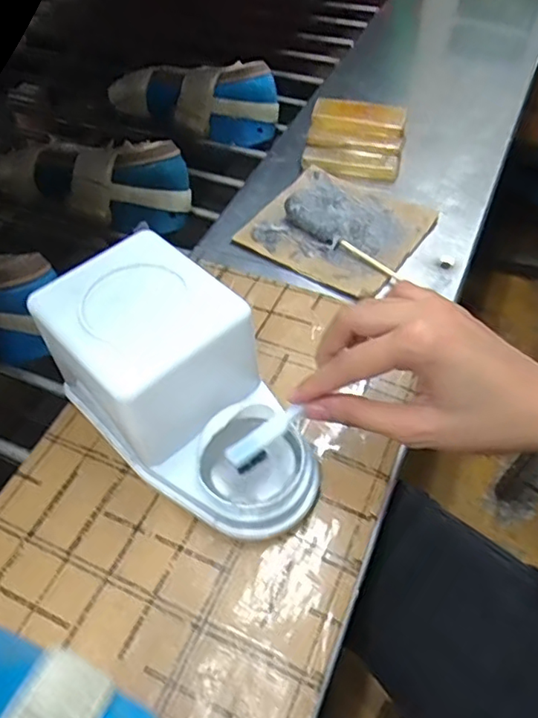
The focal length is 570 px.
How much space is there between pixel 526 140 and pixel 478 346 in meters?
1.226

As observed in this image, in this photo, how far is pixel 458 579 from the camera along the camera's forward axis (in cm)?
39.3

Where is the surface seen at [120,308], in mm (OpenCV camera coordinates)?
(-87, -30, 338)

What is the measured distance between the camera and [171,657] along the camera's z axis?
313 mm

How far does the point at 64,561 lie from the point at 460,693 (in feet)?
0.868

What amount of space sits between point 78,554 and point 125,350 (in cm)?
13.3

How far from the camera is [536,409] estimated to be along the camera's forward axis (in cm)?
28.9

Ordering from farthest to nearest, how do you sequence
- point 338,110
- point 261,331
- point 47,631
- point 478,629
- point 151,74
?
point 151,74 → point 338,110 → point 261,331 → point 478,629 → point 47,631

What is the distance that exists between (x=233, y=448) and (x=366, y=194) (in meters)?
0.339

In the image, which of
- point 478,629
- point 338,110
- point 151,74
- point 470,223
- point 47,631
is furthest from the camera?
point 151,74

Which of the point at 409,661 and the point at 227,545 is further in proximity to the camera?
the point at 409,661

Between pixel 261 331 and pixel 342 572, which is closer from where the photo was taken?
pixel 342 572

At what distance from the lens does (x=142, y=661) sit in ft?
1.025

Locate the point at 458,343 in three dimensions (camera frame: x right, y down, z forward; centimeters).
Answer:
(9.4, -0.8, 28.7)

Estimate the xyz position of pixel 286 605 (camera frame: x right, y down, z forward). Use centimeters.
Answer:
(1.0, 14.0, 32.6)

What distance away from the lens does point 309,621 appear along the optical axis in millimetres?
321

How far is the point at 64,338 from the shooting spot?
324 mm

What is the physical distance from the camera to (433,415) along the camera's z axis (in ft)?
0.982

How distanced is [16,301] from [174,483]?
0.244 meters

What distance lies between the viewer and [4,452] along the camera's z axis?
0.457m

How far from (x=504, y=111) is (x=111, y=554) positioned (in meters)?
0.627

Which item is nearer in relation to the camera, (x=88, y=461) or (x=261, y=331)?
(x=88, y=461)

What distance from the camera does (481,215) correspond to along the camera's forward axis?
1.796ft
